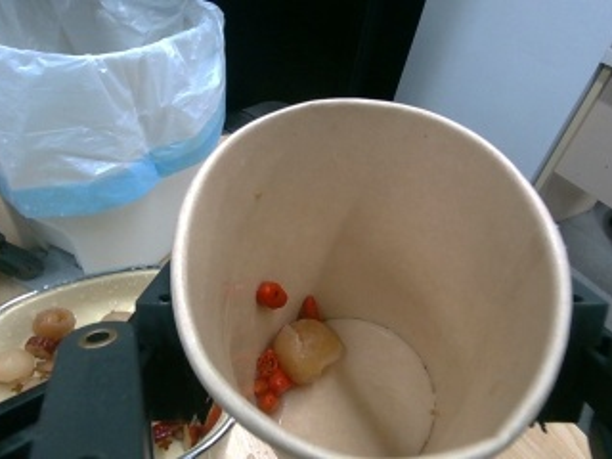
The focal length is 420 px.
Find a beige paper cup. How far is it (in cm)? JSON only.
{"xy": [356, 203], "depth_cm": 12.1}
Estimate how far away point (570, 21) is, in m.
1.216
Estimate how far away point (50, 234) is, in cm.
40.7
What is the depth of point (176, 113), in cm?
33.6
